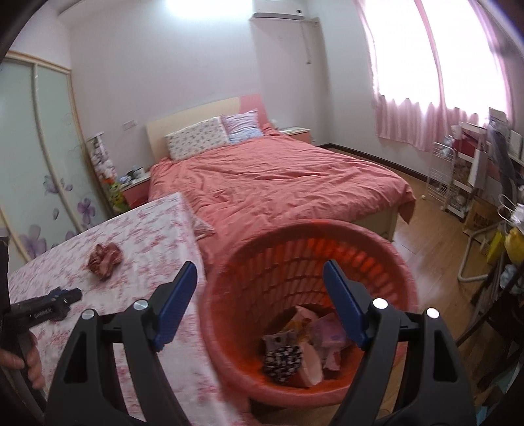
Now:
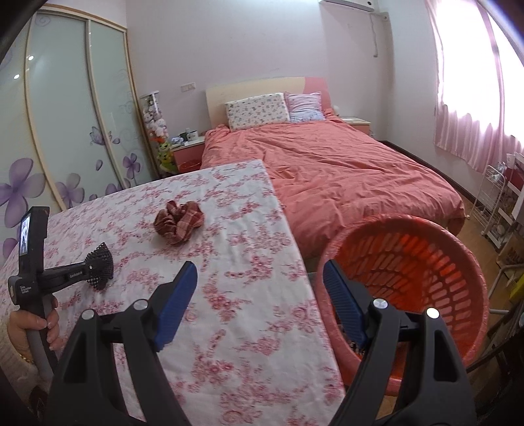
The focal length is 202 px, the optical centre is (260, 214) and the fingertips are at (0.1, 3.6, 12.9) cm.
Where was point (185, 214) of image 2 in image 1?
[106, 254]
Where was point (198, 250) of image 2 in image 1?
[117, 283]
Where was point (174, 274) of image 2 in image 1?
[101, 304]
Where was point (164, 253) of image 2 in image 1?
[96, 288]
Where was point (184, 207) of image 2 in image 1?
[107, 248]
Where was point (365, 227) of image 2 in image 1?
[256, 241]
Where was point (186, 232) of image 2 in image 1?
[107, 269]
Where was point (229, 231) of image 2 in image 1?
[139, 263]
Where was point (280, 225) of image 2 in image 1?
[176, 252]
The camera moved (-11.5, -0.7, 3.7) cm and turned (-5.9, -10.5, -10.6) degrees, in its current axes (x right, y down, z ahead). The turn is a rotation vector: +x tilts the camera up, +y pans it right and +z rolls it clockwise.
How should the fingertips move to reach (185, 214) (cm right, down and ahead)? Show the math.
In image 1: (106, 254)
Lens distortion: too large to triangulate
Depth ≈ 30.8 cm
Right of the camera ≈ -12.1 cm
Down from the camera ≈ 0.0 cm
Offset = (right, down, depth) - fingertips = (-12.1, 0.0, 30.8) - (0.1, 3.6, 12.9) = (-12.2, -3.6, 17.9) cm
Between the fingers? no
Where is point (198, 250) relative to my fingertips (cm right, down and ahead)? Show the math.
In image 1: (117, 283)
Lens distortion: too large to triangulate
Depth ≈ 27.4 cm
Right of the camera ≈ -8.9 cm
Down from the camera ≈ 5.2 cm
Offset = (right, down, depth) - fingertips = (-8.9, 5.2, 27.4) - (0.1, 3.6, 12.9) = (-9.0, 1.6, 14.5) cm
Between the fingers? no
